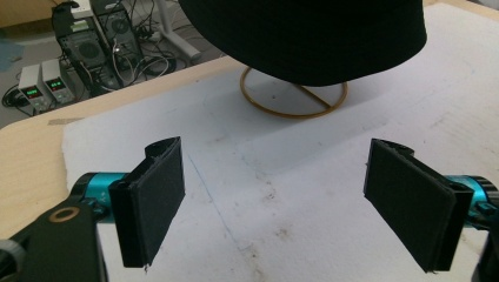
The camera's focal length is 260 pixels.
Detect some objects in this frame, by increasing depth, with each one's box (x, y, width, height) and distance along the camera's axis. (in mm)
black bucket hat: [179, 0, 247, 86], 241 mm
gold metal ring stand: [240, 67, 108, 52], 349 mm
black computer tower: [52, 5, 70, 91], 1184 mm
white power supply: [18, 65, 36, 47], 1261 mm
white power supply: [41, 59, 34, 44], 1290 mm
black computer tower: [91, 0, 51, 70], 1378 mm

